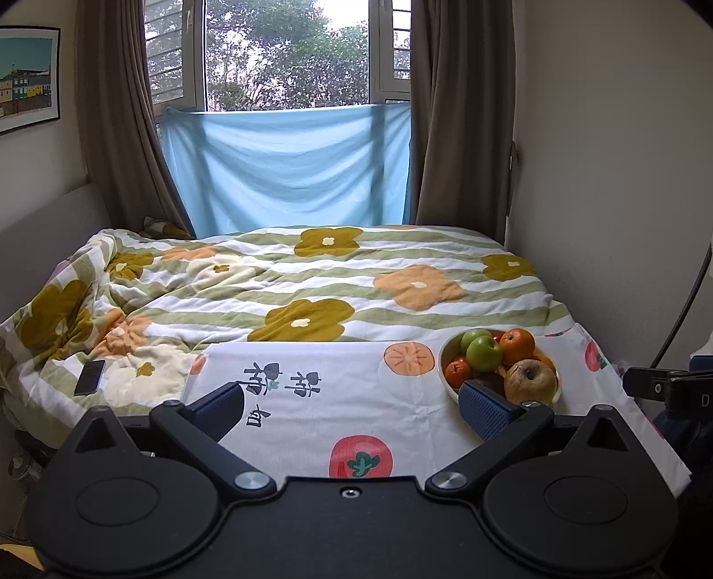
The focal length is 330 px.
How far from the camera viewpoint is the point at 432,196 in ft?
5.228

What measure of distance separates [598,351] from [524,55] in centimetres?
141.9

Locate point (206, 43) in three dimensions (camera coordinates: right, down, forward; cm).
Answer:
(-76.3, -129.5, 124.9)

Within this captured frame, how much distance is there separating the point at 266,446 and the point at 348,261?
0.911 metres

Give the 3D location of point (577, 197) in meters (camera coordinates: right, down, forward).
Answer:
(0.835, -0.359, 1.027)

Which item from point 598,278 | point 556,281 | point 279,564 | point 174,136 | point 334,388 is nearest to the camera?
point 279,564

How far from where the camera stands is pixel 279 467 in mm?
353

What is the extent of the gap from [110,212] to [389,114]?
5.153ft

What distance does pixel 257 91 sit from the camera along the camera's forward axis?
1431 mm

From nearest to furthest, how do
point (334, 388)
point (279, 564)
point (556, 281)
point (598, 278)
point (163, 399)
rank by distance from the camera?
point (279, 564) → point (334, 388) → point (163, 399) → point (598, 278) → point (556, 281)

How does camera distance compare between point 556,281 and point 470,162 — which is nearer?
point 556,281

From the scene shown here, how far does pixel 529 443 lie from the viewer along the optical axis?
7.6cm

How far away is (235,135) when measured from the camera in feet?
4.947

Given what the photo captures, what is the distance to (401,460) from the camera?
364 mm

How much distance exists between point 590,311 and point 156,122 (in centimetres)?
217.2

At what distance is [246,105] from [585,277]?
5.635 ft

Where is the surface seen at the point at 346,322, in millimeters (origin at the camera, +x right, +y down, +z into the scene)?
(-27, 89, 897)

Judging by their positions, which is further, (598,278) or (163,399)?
(598,278)

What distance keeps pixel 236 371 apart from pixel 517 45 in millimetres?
1770

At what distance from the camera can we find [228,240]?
1384 mm

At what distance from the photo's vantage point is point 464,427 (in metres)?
0.402

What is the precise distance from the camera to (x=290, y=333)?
2.835ft
